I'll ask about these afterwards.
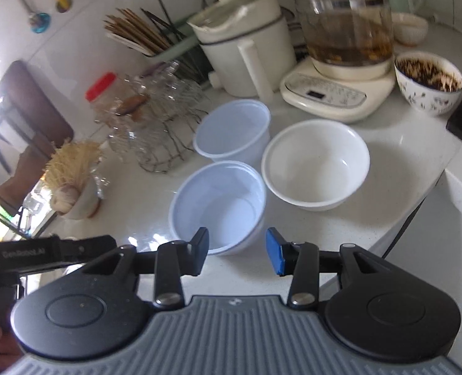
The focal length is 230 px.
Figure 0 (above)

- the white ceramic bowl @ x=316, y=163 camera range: 272 mm
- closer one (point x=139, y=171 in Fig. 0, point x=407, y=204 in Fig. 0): point x=407, y=204 in Fig. 0
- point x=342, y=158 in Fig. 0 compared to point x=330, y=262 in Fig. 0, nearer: point x=330, y=262 in Fig. 0
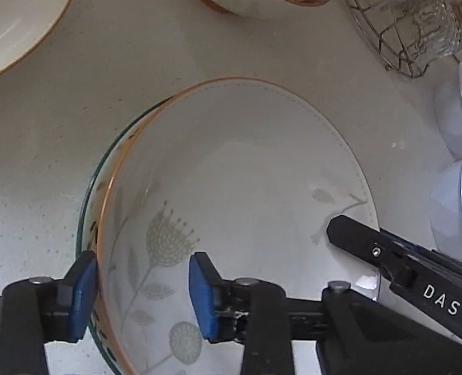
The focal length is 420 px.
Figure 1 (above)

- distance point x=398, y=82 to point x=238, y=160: 257 mm
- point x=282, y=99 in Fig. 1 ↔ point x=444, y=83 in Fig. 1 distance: 364 mm
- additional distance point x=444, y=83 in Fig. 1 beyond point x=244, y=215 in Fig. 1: 236 mm
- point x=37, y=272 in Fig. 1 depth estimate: 181 mm
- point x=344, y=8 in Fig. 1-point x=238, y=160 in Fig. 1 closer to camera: point x=238, y=160 in Fig. 1
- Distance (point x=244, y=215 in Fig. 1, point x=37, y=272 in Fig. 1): 117 mm
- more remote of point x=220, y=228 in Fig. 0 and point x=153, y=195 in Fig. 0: point x=153, y=195 in Fig. 0
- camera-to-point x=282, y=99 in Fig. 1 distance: 225 mm
